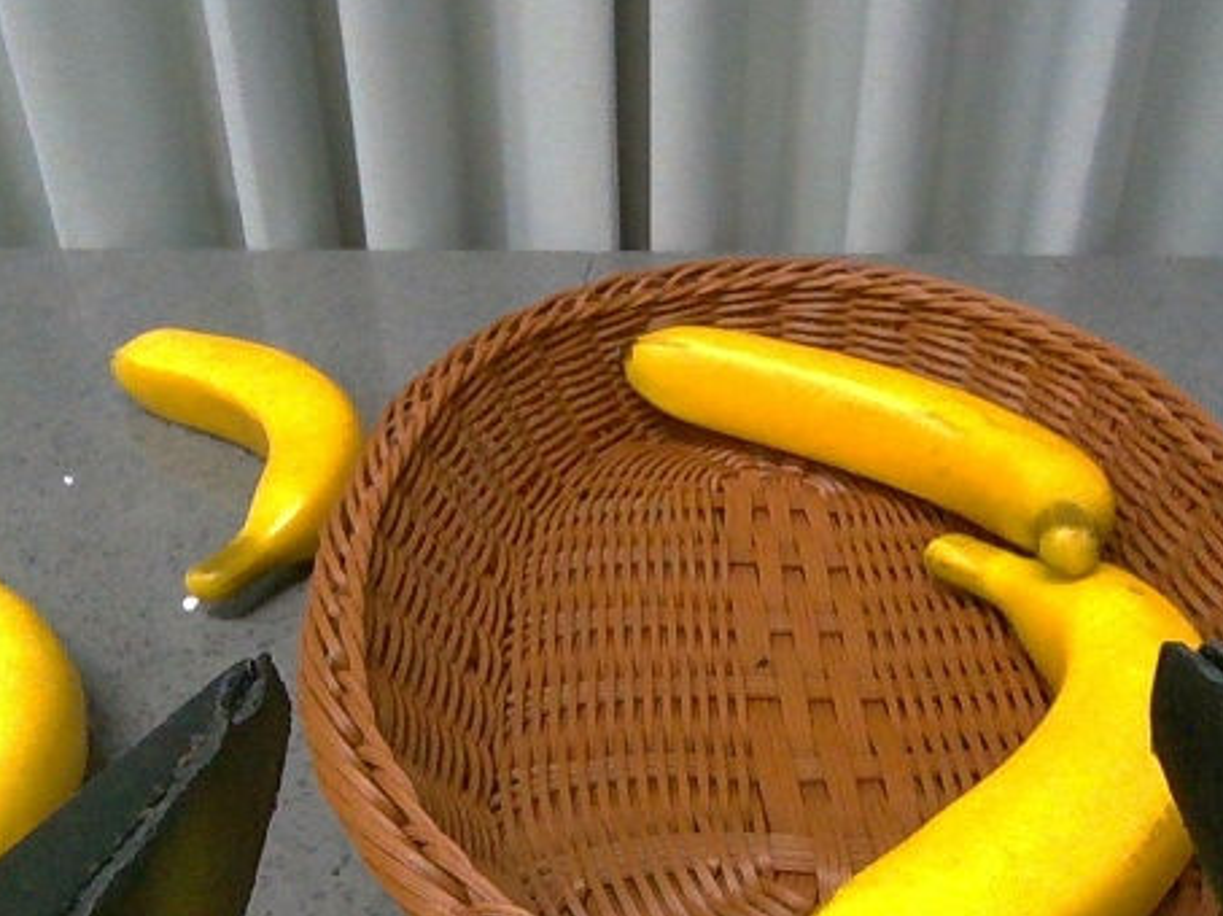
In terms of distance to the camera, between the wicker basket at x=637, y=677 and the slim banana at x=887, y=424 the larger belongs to the slim banana.
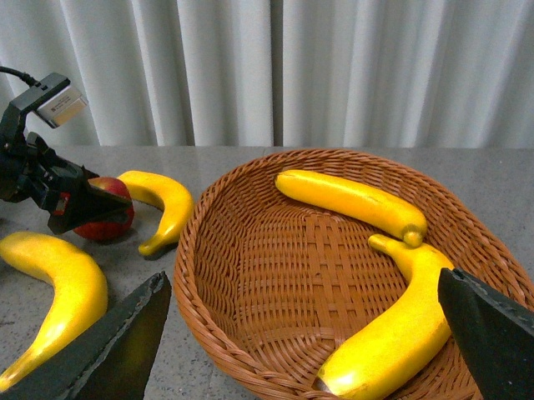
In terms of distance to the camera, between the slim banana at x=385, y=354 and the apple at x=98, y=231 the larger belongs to the apple.
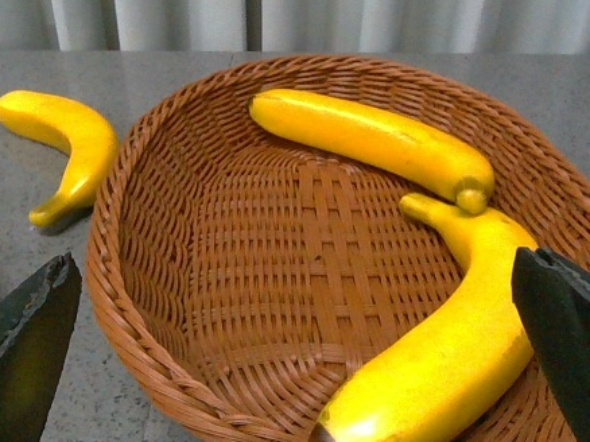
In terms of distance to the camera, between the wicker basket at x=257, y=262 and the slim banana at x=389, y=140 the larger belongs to the slim banana.
